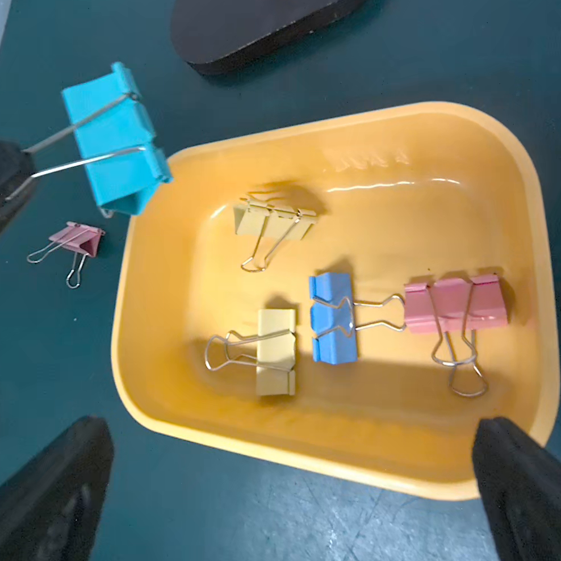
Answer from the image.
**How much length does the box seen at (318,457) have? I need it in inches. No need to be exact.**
Somewhere around 10 inches.

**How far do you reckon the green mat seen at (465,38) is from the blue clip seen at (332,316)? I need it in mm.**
202 millimetres

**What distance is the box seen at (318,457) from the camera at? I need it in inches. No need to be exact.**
Looks like 7 inches.

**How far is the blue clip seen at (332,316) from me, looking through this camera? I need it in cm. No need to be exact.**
About 24 centimetres.

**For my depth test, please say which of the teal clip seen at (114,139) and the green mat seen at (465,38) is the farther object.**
It's the green mat.

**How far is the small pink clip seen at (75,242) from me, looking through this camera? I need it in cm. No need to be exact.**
38 centimetres from the camera.

